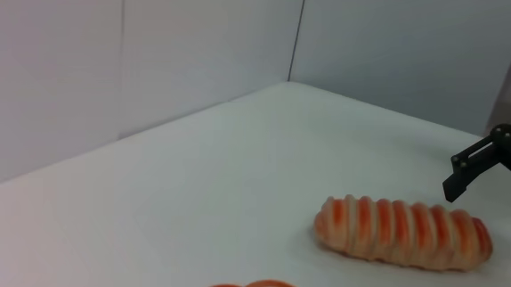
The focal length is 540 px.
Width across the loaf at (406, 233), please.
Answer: 5.1 cm
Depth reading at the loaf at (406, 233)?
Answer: 41.9 cm
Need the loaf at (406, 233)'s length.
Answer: 14.5 cm
